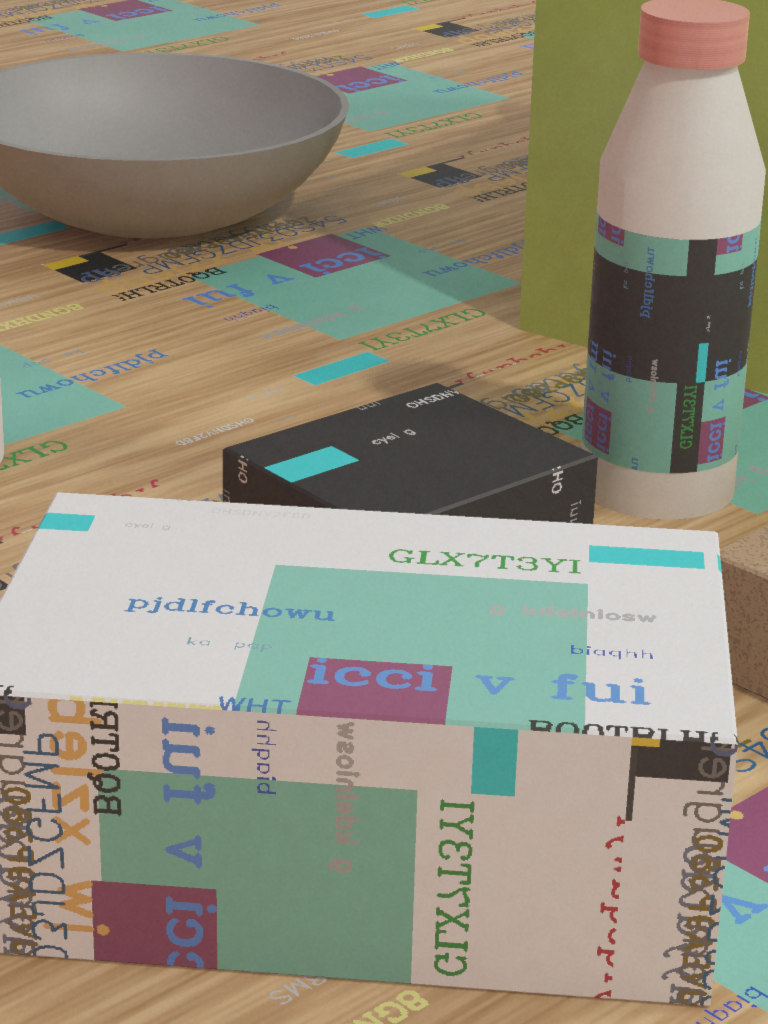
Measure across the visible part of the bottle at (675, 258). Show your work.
Real size ≈ 4.6 cm
Edges: (594, 251), (756, 265)
Size in the image = √((756 − 594)² + (265 − 251)²) = 163 px
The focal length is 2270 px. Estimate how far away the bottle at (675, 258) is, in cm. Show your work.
Distance from the camera = focal length × real size ÷ size in the image = 2270 × 4.6 ÷ 163 = 64.1 cm
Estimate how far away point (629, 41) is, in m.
0.74
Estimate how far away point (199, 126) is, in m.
0.97
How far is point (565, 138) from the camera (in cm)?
77.2
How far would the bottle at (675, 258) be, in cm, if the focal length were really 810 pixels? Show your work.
Distance from the camera = focal length × real size ÷ size in the image = 810 × 4.6 ÷ 163 = 22.9 cm
